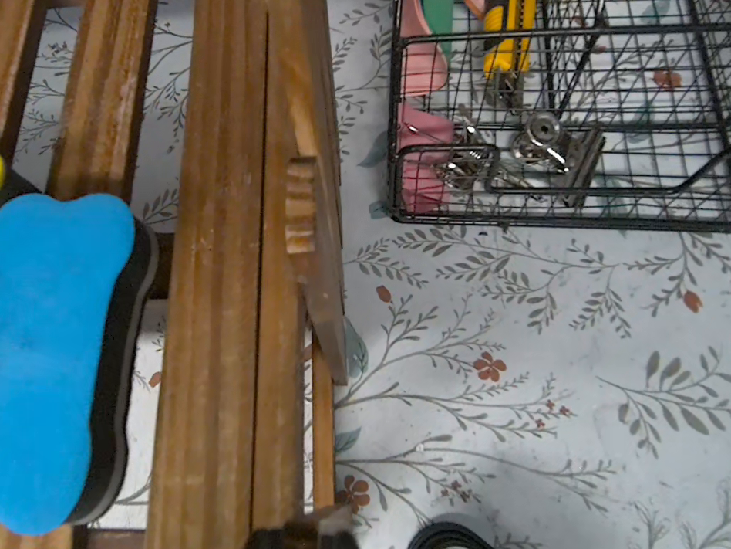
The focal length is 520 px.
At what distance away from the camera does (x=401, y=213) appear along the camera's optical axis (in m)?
0.299

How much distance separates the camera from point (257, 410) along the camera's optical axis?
12.4 cm

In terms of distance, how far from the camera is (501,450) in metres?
0.267

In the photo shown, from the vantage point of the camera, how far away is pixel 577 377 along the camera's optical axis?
0.279m

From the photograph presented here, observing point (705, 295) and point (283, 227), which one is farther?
point (705, 295)

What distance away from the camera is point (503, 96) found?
31.4 centimetres

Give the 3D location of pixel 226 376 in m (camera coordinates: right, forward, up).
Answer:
(-0.034, 0.123, -0.023)

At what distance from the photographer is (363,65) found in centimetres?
34.6

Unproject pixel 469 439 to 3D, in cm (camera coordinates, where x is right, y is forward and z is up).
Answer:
(4.9, 26.9, -7.7)

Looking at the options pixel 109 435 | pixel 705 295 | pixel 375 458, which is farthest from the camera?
pixel 705 295

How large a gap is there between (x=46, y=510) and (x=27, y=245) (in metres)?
0.058

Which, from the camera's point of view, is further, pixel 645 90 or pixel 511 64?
pixel 645 90

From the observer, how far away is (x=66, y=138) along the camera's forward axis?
0.142 metres

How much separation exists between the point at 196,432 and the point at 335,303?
0.196 feet

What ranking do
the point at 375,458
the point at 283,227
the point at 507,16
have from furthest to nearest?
the point at 507,16 > the point at 375,458 > the point at 283,227

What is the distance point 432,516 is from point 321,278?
16.7cm

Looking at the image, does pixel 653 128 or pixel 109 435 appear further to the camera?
pixel 653 128

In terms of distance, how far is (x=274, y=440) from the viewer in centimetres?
12.3

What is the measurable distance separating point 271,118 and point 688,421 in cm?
24.6

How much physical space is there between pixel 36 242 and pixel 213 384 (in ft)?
0.181

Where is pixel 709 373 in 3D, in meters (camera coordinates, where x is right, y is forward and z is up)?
(0.168, 0.281, -0.045)

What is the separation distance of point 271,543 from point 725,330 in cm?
28.2

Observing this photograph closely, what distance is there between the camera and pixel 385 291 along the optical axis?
29.5cm
